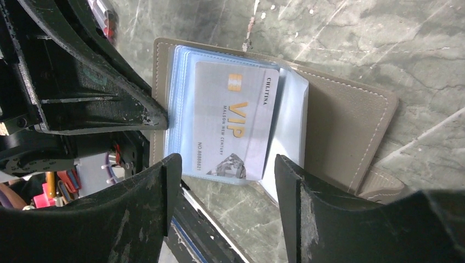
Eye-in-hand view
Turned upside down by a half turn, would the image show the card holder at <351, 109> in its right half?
no
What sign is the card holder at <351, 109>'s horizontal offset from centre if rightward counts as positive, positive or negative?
positive
